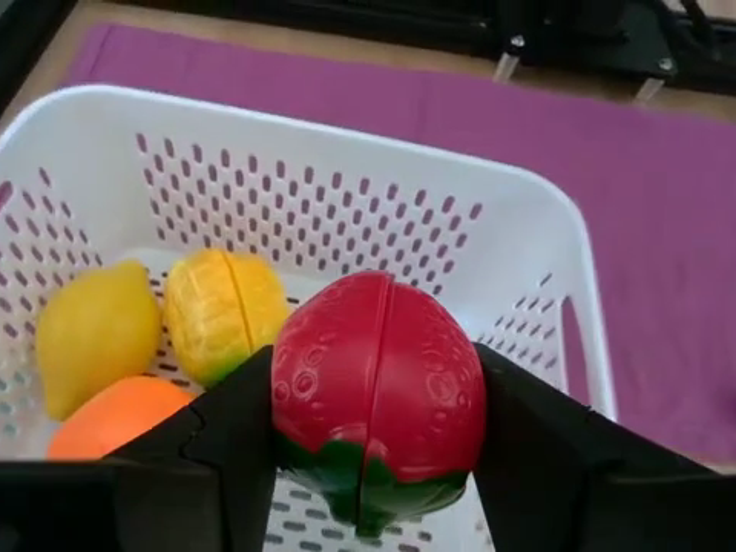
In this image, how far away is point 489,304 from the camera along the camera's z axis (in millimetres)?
212

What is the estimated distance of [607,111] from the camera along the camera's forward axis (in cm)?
33.4

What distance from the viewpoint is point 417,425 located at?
0.07 meters

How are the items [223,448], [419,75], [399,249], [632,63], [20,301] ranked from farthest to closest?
[632,63] > [419,75] > [399,249] > [20,301] > [223,448]

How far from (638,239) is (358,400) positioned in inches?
10.09

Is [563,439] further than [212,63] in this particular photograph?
No

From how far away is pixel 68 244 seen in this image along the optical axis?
175 millimetres

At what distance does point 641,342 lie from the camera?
0.807 ft

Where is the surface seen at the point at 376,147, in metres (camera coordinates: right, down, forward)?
(0.002, -0.044, 0.174)

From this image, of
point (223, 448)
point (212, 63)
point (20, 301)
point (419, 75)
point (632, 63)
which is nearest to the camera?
point (223, 448)

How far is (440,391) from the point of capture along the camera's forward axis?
75 mm

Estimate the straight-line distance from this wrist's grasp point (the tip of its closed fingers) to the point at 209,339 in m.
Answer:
0.08

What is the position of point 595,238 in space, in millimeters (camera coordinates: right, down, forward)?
(121, -20, 275)

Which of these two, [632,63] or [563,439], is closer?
[563,439]

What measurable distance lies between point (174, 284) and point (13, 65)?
195 mm

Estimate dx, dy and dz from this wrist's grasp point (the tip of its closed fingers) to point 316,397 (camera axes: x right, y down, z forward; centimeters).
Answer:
(-0.9, -0.2, -3.4)

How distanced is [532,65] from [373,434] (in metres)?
0.34

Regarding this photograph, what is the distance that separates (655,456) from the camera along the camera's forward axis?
64mm

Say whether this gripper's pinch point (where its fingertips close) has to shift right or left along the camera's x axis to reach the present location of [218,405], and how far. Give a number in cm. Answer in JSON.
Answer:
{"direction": "left", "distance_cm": 2.4}

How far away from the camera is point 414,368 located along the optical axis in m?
0.07

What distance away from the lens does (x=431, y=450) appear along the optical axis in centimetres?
7.4

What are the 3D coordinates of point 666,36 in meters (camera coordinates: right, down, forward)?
(0.210, -0.170, 0.368)

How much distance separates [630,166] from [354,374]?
295 millimetres

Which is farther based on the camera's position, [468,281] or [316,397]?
[468,281]

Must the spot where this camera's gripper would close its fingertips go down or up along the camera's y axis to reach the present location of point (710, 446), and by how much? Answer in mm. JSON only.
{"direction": "down", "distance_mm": 54}

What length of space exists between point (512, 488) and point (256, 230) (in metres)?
0.16

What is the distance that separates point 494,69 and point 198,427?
1.113 ft
